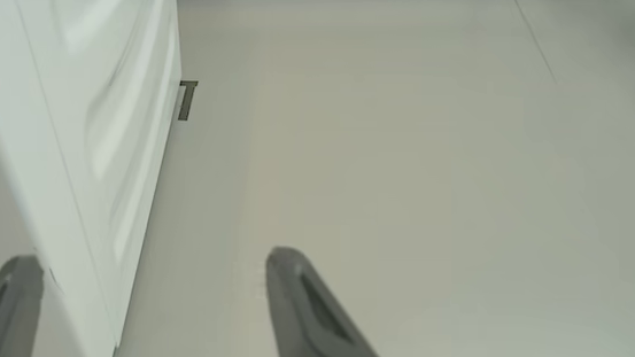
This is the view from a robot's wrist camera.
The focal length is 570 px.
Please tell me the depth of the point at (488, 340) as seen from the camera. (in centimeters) 49.8 centimeters or so.
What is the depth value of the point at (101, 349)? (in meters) About 0.355 meters from the camera.
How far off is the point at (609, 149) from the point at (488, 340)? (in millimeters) About 286 millimeters, straight-line.
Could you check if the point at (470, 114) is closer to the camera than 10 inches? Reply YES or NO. NO
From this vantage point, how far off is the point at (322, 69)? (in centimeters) The camera is 74.5 centimeters from the point at (322, 69).
